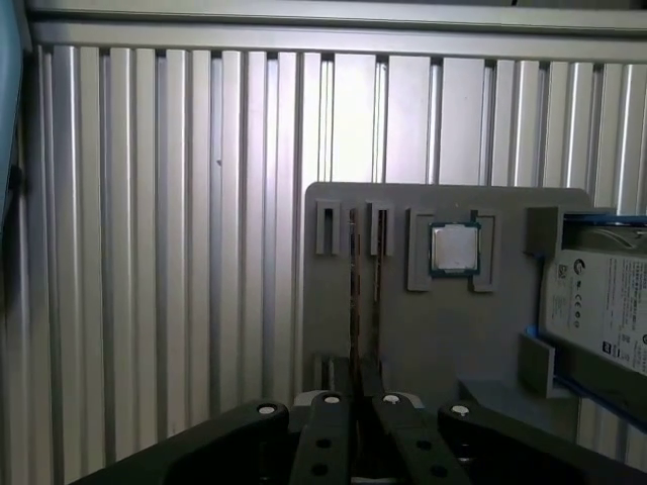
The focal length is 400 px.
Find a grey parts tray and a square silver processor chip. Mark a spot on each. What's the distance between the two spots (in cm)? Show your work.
Grey parts tray: pixel (448, 328), depth ≈ 29.0 cm
Square silver processor chip: pixel (455, 241), depth ≈ 27.4 cm
Difference across the image ≈ 6.3 cm
Depth difference = 29.0 − 27.4 = 1.6 cm
Total distance = √(difference across the image² + depth difference²) = √(6.3² + 1.6²) = 6.5 cm
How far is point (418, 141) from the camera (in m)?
0.286
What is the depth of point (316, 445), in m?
0.088
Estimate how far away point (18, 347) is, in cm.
29.1
